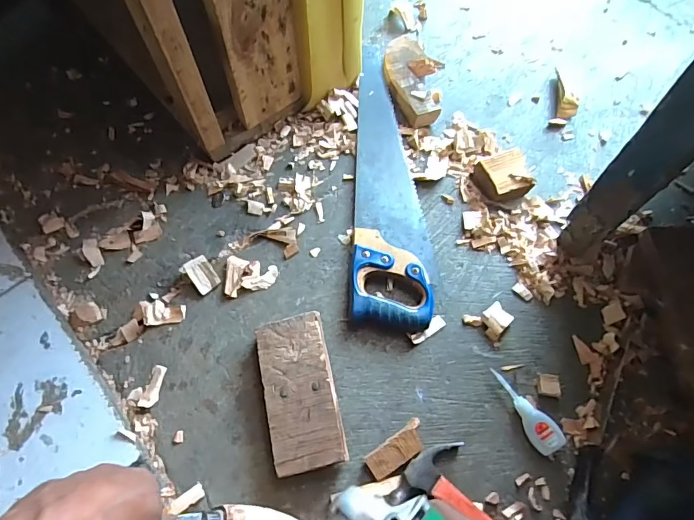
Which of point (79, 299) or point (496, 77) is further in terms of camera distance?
point (496, 77)

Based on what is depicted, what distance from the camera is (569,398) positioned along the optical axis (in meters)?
0.547

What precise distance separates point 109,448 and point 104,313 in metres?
0.175

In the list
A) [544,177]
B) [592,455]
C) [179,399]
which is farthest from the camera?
[544,177]

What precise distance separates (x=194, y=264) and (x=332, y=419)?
0.270 m

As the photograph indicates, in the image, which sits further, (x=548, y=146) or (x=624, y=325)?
(x=548, y=146)

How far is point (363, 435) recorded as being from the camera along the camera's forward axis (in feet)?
1.752

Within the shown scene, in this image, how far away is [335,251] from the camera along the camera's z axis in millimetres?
631

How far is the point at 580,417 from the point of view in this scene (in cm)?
53.3

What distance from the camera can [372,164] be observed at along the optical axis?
0.675 metres

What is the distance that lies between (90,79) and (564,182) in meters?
0.775

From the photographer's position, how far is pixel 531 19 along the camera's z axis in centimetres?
80.6

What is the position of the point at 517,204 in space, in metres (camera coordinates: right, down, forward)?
(0.246, -0.080, 0.655)

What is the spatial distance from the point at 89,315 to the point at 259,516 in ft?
1.148

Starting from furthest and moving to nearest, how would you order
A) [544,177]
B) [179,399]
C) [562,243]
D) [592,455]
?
[544,177]
[562,243]
[179,399]
[592,455]

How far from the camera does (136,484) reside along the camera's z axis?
12.32 inches

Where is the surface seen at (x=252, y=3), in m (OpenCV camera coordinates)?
(-0.110, -0.296, 0.524)

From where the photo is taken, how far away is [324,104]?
70.5cm

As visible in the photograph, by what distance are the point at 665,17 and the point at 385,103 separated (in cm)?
53.9

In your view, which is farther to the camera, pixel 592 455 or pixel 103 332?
pixel 103 332

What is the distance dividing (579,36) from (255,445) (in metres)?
0.830

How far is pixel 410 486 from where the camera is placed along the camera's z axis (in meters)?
0.490

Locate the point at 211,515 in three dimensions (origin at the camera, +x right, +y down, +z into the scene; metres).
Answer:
(-0.120, 0.227, 0.405)
